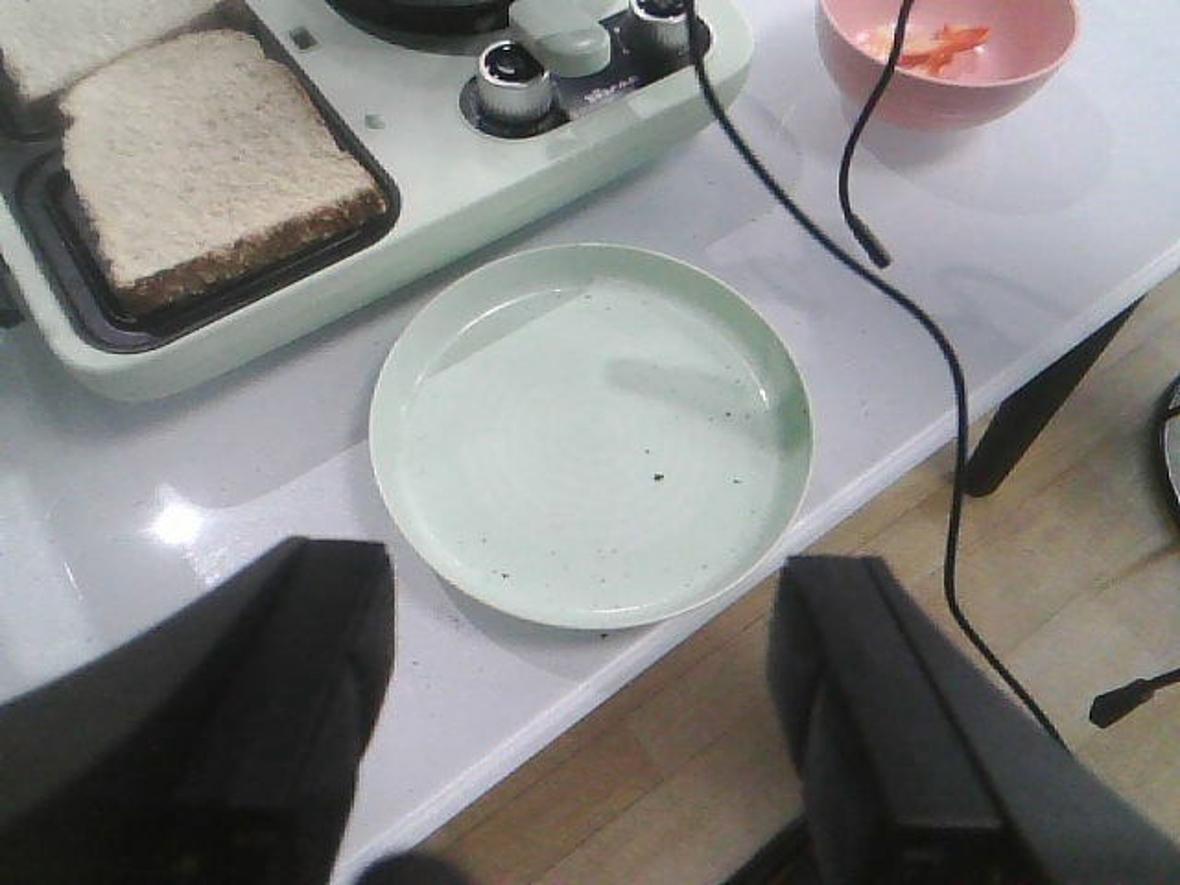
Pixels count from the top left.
**Question:** Tell me how wide the empty green plate is.
**Answer:** around 18.5 centimeters

**Question:** Quick one: depth of the empty green plate?
**Answer:** around 39.2 centimeters

**Question:** At what distance from the camera does the shrimp appear?
**Answer:** around 50.1 centimeters

